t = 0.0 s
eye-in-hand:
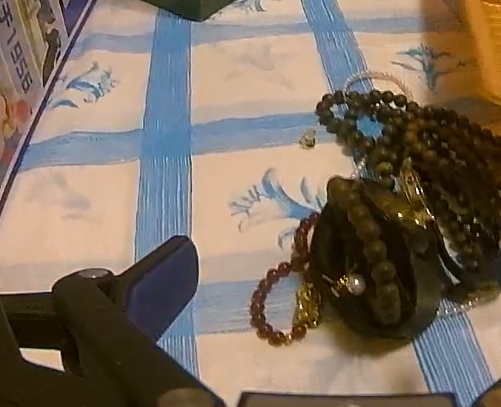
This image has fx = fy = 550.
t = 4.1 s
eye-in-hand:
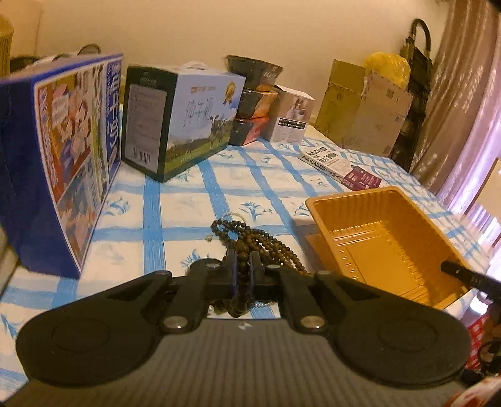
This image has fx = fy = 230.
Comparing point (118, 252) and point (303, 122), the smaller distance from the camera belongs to point (118, 252).
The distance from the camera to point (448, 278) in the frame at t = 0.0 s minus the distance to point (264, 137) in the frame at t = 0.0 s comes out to -7.1 cm.
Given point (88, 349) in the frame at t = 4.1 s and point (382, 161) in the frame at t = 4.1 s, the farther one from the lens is point (382, 161) in the frame at t = 4.1 s.
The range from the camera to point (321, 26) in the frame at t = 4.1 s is 104.8 cm.
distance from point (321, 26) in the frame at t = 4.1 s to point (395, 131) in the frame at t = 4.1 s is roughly 75.1 cm
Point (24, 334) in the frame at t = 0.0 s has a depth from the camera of 9.7 cm.
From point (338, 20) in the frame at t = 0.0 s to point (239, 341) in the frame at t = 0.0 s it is 26.0 cm.
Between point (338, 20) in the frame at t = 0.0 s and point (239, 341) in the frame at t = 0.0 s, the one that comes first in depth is point (239, 341) in the frame at t = 0.0 s.
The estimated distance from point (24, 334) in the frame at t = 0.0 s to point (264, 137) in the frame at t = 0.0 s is 22.2 cm.
